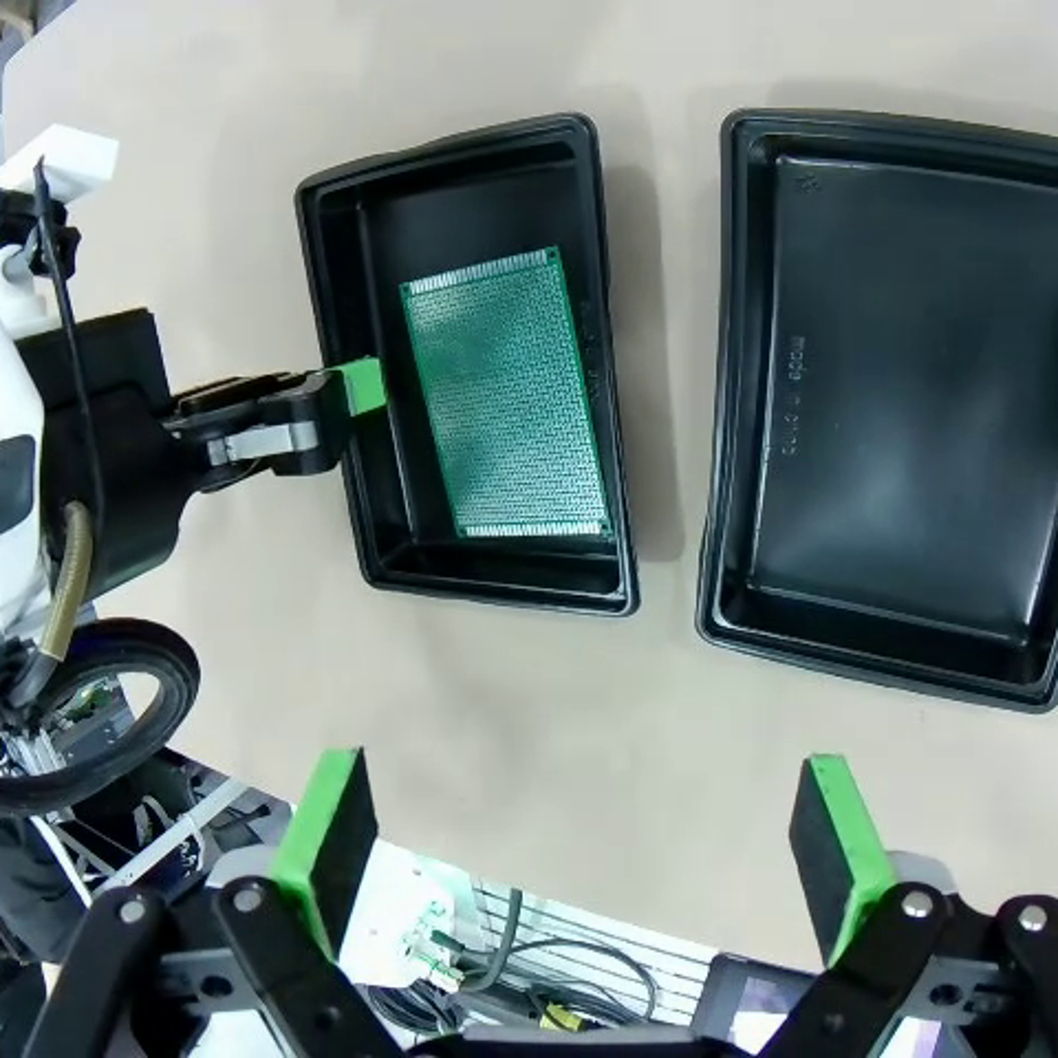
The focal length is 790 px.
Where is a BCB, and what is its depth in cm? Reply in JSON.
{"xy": [510, 400], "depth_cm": 33.1}
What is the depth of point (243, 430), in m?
0.24
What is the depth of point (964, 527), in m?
0.26
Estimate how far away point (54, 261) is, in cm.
17.7
